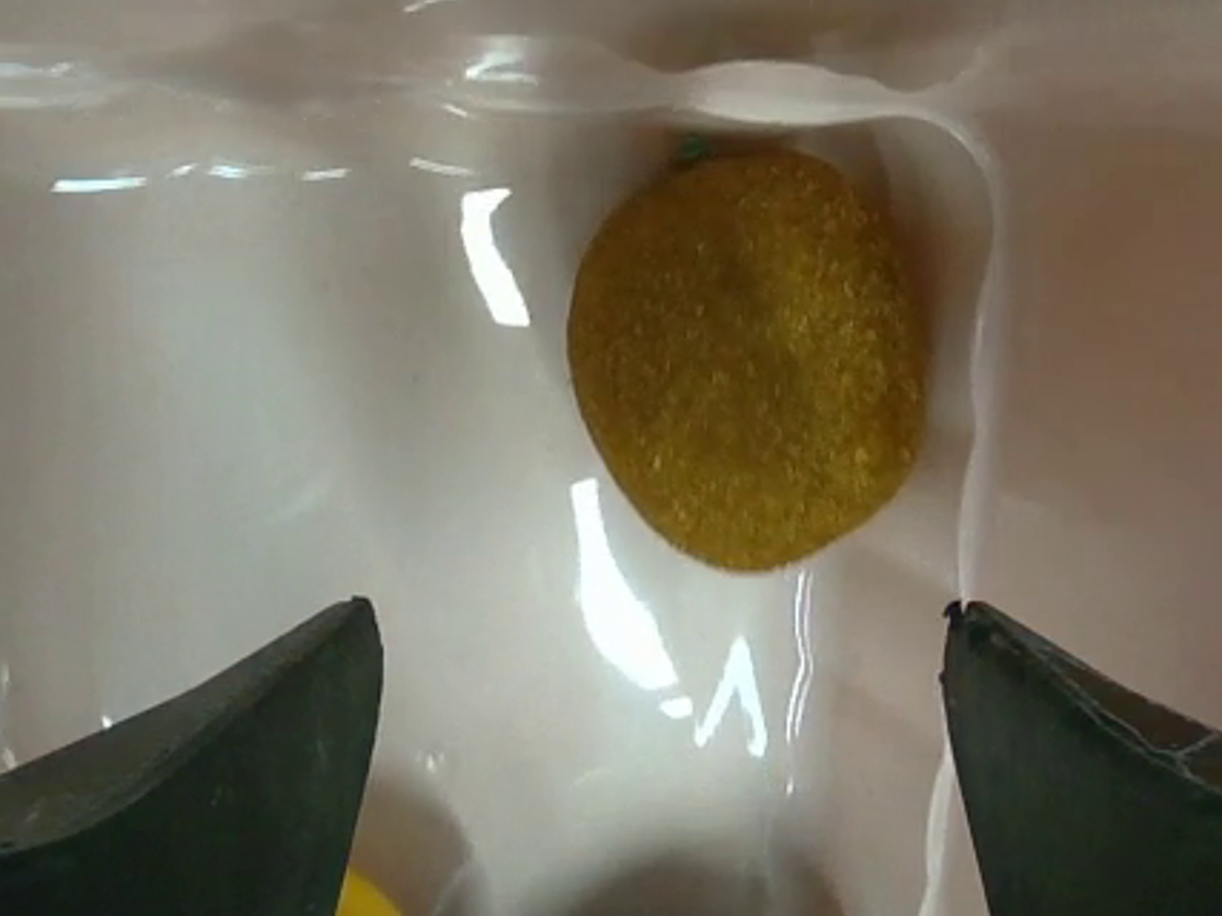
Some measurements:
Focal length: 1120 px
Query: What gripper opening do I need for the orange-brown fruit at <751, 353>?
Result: 2.2 in
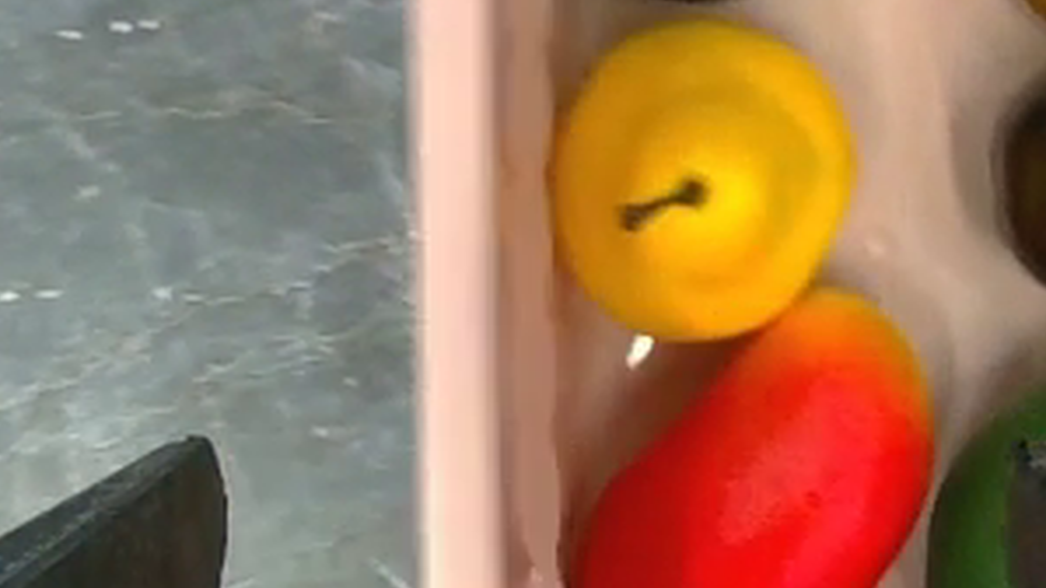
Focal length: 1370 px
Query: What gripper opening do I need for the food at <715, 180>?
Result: 2.8 in
